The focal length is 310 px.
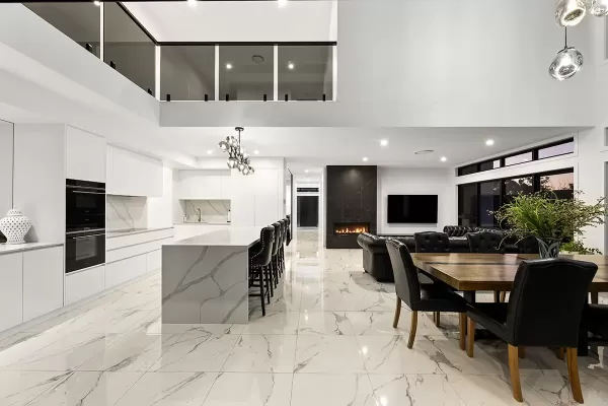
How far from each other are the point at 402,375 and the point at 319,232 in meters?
12.0

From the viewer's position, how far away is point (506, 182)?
7.38m

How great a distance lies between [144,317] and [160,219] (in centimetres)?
405

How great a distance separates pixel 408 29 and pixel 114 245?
5638 millimetres

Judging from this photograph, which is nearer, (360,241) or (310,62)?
(310,62)

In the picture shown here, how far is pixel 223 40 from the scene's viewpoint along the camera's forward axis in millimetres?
7031

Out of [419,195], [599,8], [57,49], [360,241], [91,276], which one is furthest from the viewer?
[419,195]

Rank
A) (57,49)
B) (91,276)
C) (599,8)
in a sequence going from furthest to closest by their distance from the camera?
(91,276)
(57,49)
(599,8)

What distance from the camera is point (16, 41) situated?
2.61m

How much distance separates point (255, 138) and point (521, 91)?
4342 millimetres

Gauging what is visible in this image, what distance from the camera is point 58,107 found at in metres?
3.63

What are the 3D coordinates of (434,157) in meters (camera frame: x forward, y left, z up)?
(8.12, -3.36, 1.16)

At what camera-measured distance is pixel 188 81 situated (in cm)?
497

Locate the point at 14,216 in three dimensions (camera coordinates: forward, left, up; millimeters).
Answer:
(3701, 3401, -161)

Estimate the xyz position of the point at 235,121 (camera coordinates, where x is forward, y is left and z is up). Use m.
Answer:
(4.87, 1.06, 1.26)

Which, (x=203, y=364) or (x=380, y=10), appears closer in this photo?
(x=203, y=364)

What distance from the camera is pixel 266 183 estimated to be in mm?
8078

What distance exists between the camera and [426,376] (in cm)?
246

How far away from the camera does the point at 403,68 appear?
4812 mm

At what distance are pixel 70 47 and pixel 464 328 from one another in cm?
470

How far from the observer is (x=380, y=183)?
1009cm

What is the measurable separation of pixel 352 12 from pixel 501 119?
110 inches
